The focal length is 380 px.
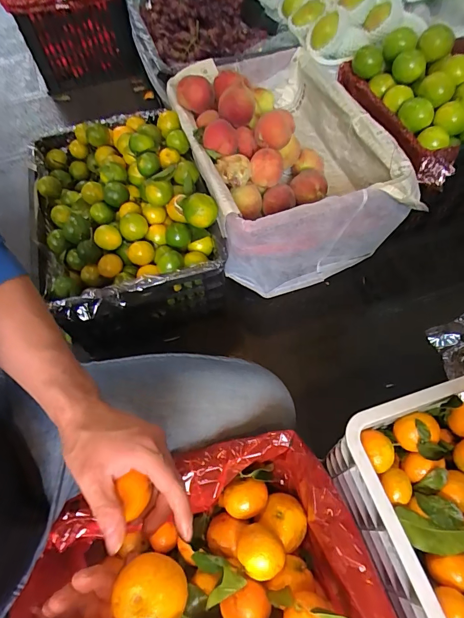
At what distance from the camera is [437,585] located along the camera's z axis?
0.417 metres

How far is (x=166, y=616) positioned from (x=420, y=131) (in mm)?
824

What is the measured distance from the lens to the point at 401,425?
493 millimetres

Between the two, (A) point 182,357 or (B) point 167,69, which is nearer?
(A) point 182,357

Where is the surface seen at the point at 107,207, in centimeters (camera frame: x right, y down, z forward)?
(-23.6, -19.2, 71.5)

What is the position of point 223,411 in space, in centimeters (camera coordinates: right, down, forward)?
(-1.2, 13.4, 49.2)

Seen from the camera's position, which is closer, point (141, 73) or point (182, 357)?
point (182, 357)

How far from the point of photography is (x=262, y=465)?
1.659 ft

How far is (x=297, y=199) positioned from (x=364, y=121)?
0.198 meters

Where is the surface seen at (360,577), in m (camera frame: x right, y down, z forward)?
(0.132, 0.275, 0.387)

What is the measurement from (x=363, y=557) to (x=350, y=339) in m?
0.496

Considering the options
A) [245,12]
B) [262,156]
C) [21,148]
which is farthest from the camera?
[21,148]

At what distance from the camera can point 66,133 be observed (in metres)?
0.806

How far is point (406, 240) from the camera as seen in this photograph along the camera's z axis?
908mm

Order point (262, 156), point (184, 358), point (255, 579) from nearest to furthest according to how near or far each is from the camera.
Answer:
point (255, 579) < point (184, 358) < point (262, 156)

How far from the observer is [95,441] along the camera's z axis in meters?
0.329

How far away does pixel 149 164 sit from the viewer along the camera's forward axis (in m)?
0.709

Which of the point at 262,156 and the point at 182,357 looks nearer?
the point at 182,357

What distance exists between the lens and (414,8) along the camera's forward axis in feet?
2.981

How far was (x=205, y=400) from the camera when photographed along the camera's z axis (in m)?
0.487

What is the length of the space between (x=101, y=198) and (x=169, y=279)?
21.7 centimetres

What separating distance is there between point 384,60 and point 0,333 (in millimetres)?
845

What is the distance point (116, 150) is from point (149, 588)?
759mm
